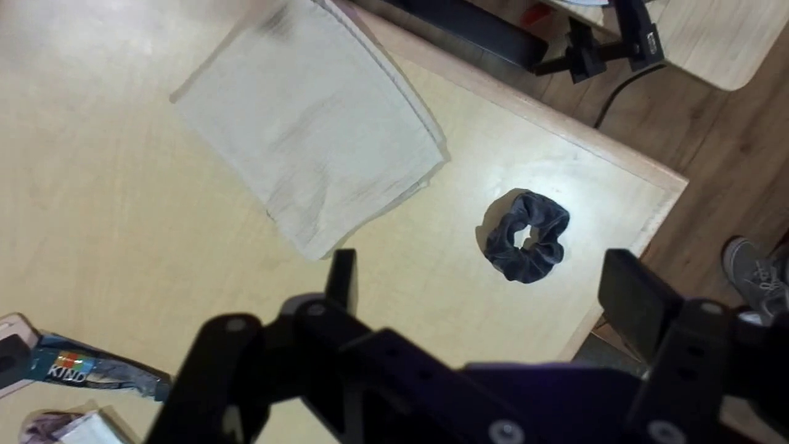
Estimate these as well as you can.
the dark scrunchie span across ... 3.2 inches.
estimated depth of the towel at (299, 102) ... 17.8 inches.
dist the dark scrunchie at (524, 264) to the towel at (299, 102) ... 11.6 inches.
